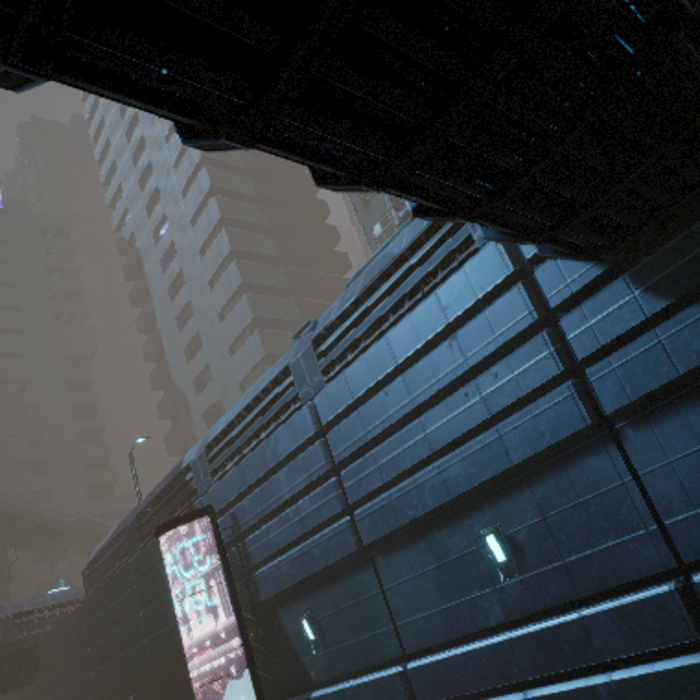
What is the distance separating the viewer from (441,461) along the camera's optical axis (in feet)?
34.8

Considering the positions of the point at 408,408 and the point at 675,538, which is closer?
the point at 675,538

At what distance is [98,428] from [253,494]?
54907 mm

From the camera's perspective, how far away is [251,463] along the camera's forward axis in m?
15.4

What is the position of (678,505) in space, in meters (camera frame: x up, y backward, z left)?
(-2.15, -7.62, -4.54)

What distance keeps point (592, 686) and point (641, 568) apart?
1988 millimetres

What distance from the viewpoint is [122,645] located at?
70.1ft

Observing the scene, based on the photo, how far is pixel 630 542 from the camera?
807cm

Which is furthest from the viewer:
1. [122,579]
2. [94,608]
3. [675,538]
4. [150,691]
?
[94,608]

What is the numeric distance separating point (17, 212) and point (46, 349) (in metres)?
18.6

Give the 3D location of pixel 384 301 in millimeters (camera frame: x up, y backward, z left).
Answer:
(969, -12423, -751)

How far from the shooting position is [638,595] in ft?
25.5

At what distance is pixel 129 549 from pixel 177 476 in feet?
16.4

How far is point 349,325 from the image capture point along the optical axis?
13260mm

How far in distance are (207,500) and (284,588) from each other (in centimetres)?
416

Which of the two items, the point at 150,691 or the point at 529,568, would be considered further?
the point at 150,691

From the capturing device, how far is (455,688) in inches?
394

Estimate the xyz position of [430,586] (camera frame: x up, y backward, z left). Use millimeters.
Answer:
(-4576, -10878, -1555)

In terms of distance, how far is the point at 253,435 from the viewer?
1614 cm

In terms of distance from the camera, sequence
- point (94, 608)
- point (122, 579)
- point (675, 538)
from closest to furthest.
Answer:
1. point (675, 538)
2. point (122, 579)
3. point (94, 608)

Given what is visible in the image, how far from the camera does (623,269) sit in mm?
8463

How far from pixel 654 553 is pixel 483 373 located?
3894mm

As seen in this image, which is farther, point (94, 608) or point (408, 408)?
point (94, 608)
